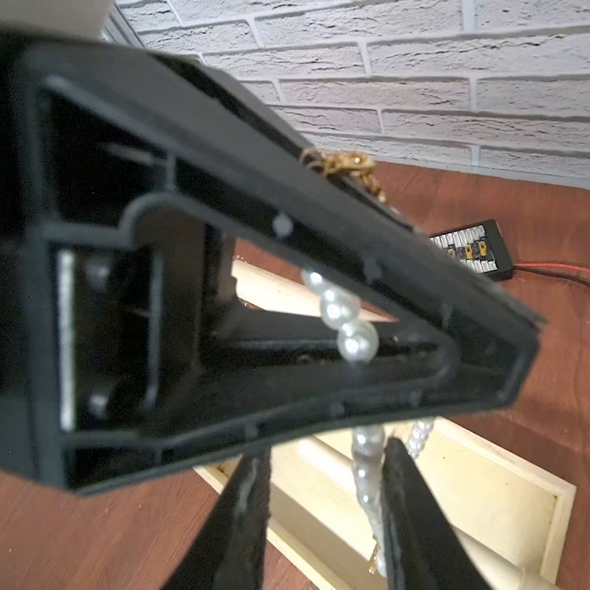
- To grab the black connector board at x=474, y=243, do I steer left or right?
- Right
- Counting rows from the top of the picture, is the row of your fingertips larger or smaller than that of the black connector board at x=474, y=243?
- Larger
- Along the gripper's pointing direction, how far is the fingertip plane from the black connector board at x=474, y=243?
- 12.5 inches
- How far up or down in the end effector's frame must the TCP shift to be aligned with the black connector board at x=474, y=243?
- 3.8 inches down
